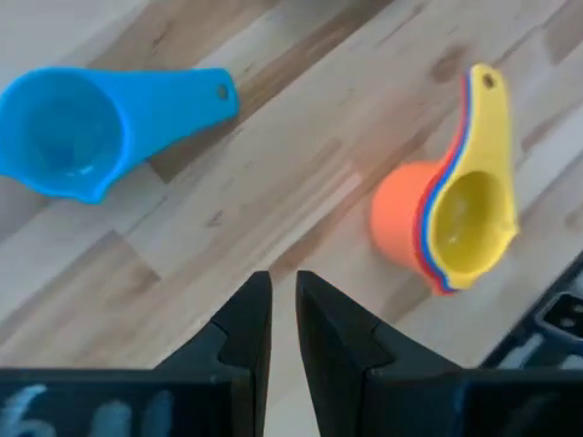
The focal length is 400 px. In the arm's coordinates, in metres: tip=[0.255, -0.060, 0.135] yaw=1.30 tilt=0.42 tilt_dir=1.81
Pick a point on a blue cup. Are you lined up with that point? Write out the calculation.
Blue cup: at (83, 120)
Where the gripper would land: (181, 220)
Error right in the picture ≈ -0.054 m
Error up in the picture ≈ 0.059 m
Picture right, in the arm's axes = (cos(yaw), sin(yaw)) = (cos(1.30), sin(1.30)) = (0.267, 0.964)
Picture up, in the arm's axes = (-sin(yaw), cos(yaw)) = (-0.964, 0.267)
Move = error right * picture right + error up * picture up = -0.054 * (0.267, 0.964) + 0.059 * (-0.964, 0.267) = (-0.071, -0.036) m
Target = tip + move = (0.255, -0.060) + (-0.071, -0.036) = (0.184, -0.096) m
Length of the move = sqrt((-0.071)^2 + (-0.036)^2) = 0.080 m
Lined up (within 0.02 m)? 0.080 >= 0.02, so no
